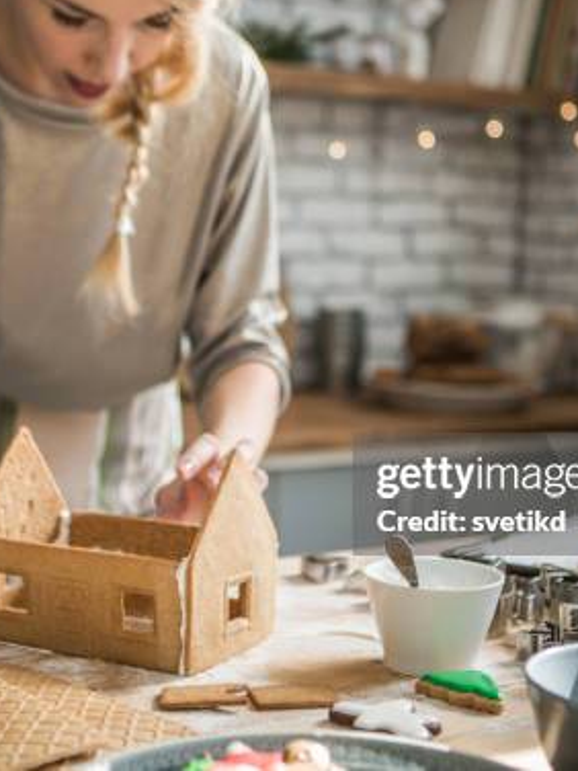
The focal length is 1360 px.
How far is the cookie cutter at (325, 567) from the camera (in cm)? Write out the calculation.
Opposite edges: (300, 568), (349, 568)
True size parallel to the image plane ≈ 5.4 cm
Apparent size = 349 - 300 = 49 px
Distance from the camera = focal length × true size / apparent size = 1360 × 5.4 / 49 = 149.9 cm
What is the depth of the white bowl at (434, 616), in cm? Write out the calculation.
Opposite edges: (364, 578), (505, 578)
True size parallel to the image plane ≈ 12.0 cm
Apparent size = 505 - 364 = 141 px
Distance from the camera = focal length × true size / apparent size = 1360 × 12.0 / 141 = 115.7 cm
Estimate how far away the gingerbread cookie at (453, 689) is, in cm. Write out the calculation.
Opposite edges: (415, 681), (502, 703)
True size parallel to the image plane ≈ 7.2 cm
Apparent size = √((502 - 415)² + (703 - 681)²) = 90 px
Distance from the camera = focal length × true size / apparent size = 1360 × 7.2 / 90 = 108.8 cm
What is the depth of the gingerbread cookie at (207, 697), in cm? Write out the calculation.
Opposite edges: (154, 700), (249, 696)
True size parallel to the image plane ≈ 7.4 cm
Apparent size = √((249 - 154)² + (700 - 696)²) = 95 px
Distance from the camera = focal length × true size / apparent size = 1360 × 7.4 / 95 = 105.9 cm
